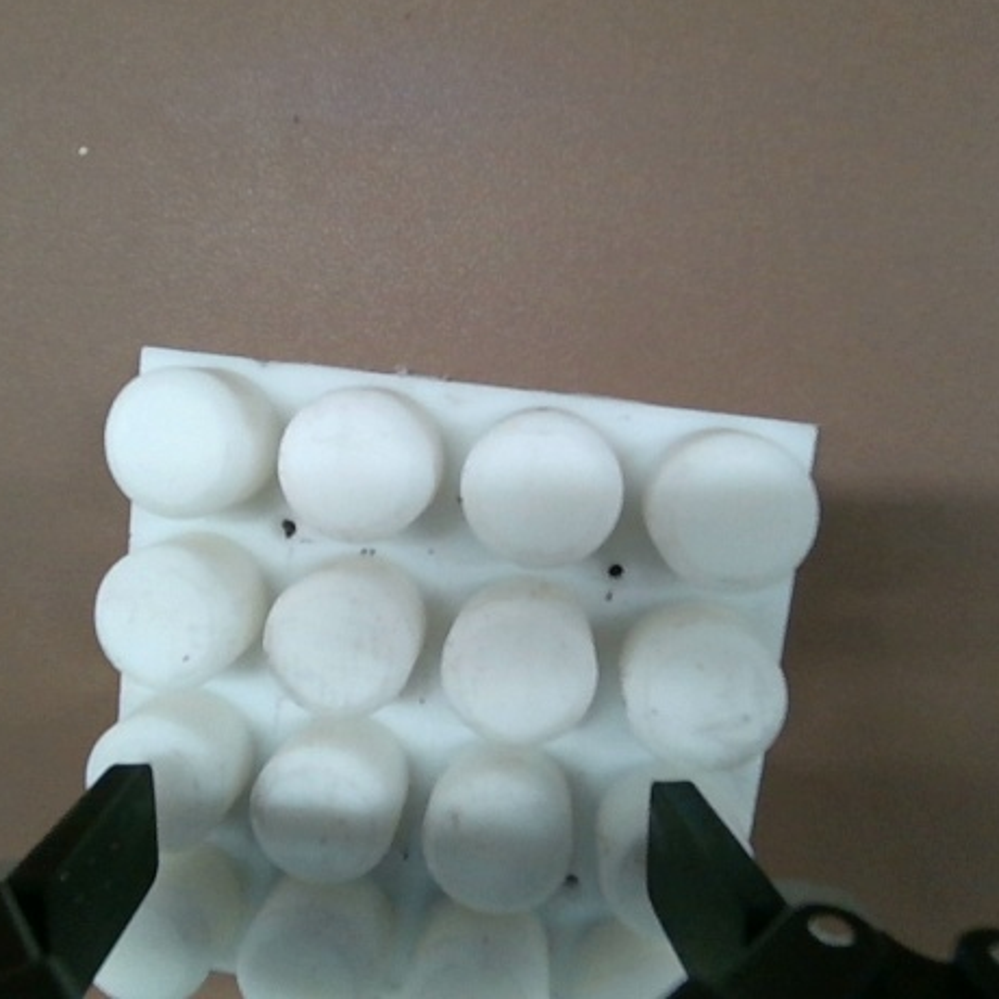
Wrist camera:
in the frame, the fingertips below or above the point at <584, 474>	below
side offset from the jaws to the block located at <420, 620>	right 3 millimeters
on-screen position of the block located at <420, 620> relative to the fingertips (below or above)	above
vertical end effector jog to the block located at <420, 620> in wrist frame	up 37 millimeters
